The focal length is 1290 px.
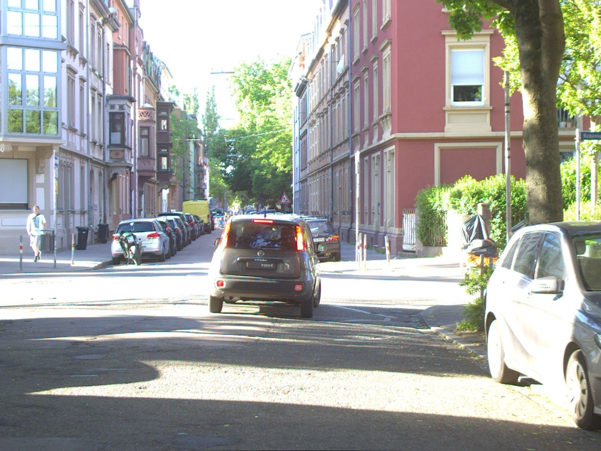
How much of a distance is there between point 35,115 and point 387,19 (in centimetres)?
1435

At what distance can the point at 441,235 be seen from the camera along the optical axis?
40.8 meters

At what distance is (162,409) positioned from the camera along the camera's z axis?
9957mm

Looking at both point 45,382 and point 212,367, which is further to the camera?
point 212,367

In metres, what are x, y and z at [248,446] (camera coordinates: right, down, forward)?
(-0.34, 1.44, 8.43)

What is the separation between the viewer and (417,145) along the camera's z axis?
4257 centimetres

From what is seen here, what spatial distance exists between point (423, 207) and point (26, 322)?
25519 mm

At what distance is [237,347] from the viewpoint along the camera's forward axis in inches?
586

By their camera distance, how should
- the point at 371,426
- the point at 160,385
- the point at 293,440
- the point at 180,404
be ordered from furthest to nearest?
the point at 160,385 → the point at 180,404 → the point at 371,426 → the point at 293,440

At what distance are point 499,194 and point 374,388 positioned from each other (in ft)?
88.0

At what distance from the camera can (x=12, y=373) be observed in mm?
12330

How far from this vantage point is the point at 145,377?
39.3ft

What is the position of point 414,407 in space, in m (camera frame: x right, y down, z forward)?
(0.93, 1.48, 10.52)

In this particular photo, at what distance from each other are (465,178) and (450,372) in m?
29.4

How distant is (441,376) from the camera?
13.0 meters

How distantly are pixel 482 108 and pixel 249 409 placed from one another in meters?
33.1

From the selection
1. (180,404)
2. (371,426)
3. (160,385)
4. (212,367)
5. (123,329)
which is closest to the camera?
(371,426)

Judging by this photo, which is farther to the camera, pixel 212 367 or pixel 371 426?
pixel 212 367

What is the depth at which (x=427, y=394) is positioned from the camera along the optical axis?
1150cm

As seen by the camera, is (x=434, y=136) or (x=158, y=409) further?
(x=434, y=136)

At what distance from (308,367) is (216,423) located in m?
3.97

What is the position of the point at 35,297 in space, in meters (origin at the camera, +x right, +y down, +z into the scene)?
(-4.99, 1.34, 24.21)

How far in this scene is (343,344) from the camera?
15.6m
